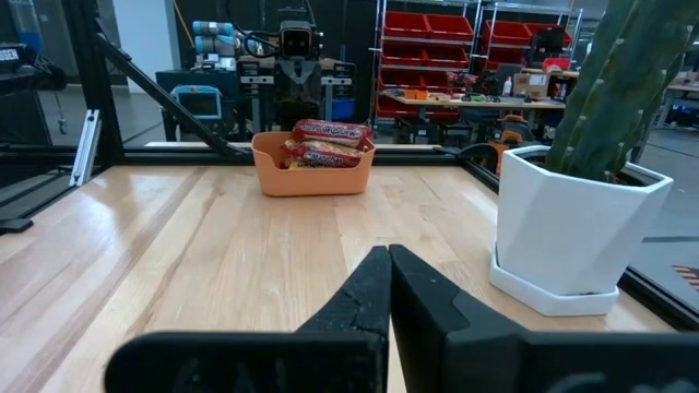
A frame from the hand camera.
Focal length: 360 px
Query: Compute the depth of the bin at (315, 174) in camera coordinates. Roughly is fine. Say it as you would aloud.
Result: five hundred seventy millimetres
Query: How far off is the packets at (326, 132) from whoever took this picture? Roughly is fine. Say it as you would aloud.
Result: five hundred eighty-four millimetres
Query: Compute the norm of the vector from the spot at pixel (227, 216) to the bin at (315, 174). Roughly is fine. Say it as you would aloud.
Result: one hundred forty-nine millimetres
